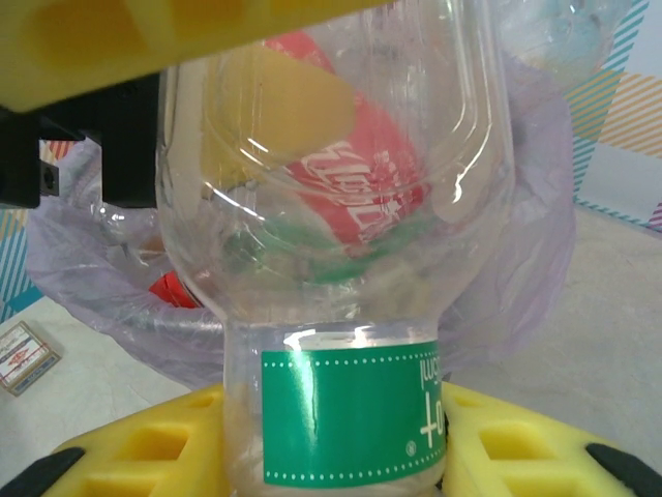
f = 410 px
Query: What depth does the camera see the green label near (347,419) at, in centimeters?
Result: 5.7 centimeters
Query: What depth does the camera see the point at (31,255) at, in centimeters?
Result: 18.3 centimeters
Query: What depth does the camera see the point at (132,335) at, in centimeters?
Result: 15.7 centimeters
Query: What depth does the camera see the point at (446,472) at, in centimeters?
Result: 6.1 centimeters
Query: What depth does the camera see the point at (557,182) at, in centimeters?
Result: 15.3 centimeters
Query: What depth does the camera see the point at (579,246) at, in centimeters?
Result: 49.2 centimeters
